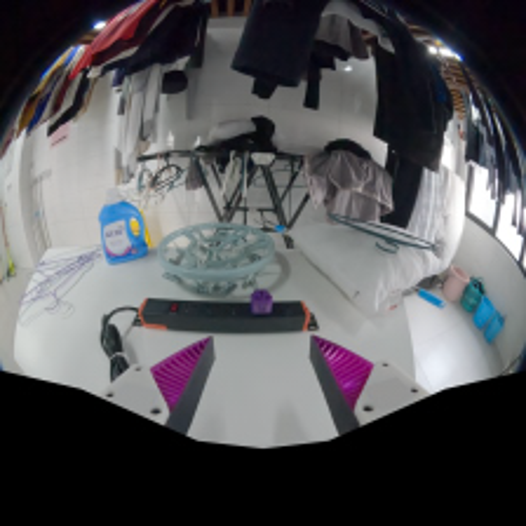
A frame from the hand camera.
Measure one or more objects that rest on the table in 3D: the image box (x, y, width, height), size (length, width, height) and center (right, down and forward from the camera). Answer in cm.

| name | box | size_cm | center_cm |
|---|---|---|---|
| black power strip | [136, 298, 183, 35] | [37.5, 4.7, 4.4] | [-7.5, 10.6, 37.1] |

